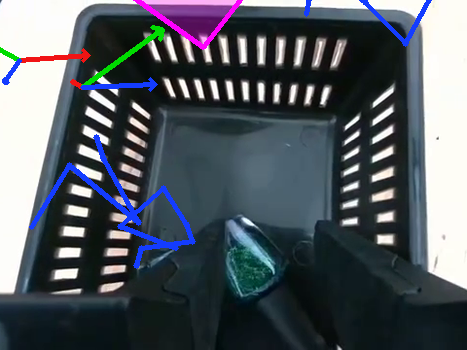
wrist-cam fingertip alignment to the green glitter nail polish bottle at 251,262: 6mm left, 18mm down
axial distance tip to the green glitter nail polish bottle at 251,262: 7mm
